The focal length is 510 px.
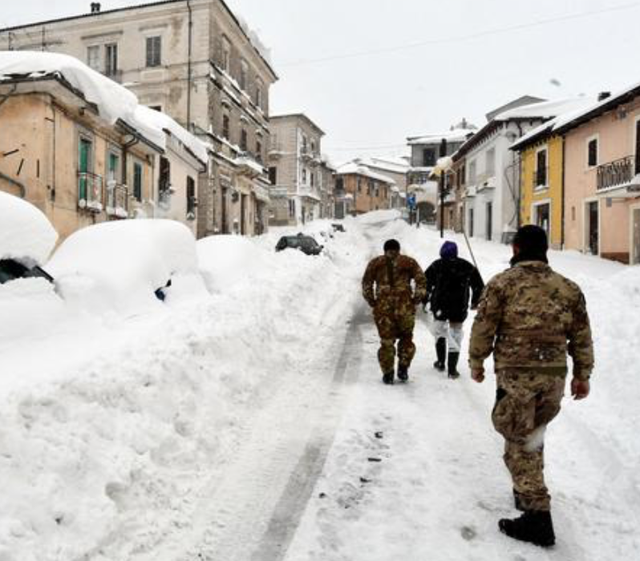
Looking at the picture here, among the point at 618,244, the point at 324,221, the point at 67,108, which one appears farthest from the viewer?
the point at 324,221

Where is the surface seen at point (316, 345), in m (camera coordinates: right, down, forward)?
(-0.06, 1.03, 8.16)

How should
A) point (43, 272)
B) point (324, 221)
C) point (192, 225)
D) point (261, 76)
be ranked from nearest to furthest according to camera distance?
point (43, 272) < point (192, 225) < point (261, 76) < point (324, 221)

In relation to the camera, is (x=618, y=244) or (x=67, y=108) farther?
(x=618, y=244)

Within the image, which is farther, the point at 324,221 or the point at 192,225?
the point at 324,221

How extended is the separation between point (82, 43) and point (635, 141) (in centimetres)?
2631

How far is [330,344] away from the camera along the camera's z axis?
27.1ft

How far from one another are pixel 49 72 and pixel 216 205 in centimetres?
1463

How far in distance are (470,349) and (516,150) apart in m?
26.2

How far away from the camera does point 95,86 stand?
13.5 metres

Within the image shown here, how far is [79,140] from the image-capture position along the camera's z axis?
48.0ft

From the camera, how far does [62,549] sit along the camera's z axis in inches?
102

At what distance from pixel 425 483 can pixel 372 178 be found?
67881 millimetres

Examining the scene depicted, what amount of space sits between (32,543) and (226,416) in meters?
2.26

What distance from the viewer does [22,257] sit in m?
5.48

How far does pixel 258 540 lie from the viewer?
9.68ft

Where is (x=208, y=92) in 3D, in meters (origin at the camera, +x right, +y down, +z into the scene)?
(-5.46, -9.25, 25.11)

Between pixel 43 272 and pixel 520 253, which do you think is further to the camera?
pixel 43 272

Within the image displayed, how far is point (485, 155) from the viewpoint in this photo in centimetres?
3080

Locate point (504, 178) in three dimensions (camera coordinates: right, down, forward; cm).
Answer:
(1017, -562, 2808)

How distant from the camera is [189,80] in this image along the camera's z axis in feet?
82.5

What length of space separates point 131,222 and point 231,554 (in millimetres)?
6521

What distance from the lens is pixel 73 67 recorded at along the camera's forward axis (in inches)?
496
